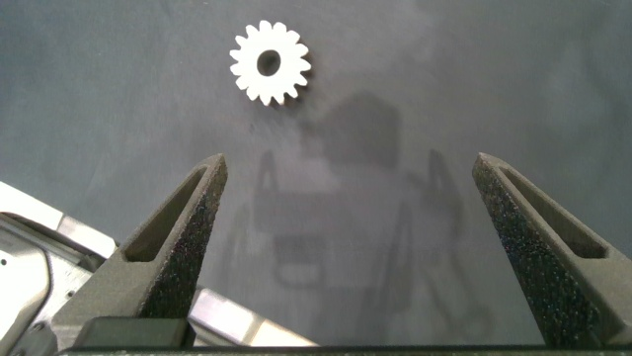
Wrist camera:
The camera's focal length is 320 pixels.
(1) Compute the depth of the smaller gear at (270, 63) in camera coordinates. Use mm.
Solution: It's about 176 mm away.
(2) dist the smaller gear at (270, 63) to the point at (558, 149), in mm?
Solution: Roughly 173 mm.
(3) What distance is there between the point at (415, 267) and the point at (343, 243), in mm?
Solution: roughly 49 mm
